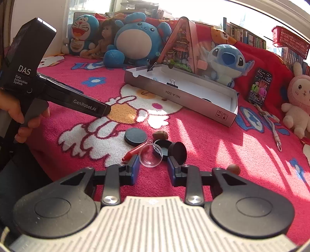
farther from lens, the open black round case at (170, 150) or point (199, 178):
the open black round case at (170, 150)
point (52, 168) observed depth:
14.4 centimeters
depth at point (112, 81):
38.3 centimeters
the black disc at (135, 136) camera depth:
20.5 centimeters
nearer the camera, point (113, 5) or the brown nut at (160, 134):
the brown nut at (160, 134)
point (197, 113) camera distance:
30.8 centimeters
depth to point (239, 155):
21.6 centimeters
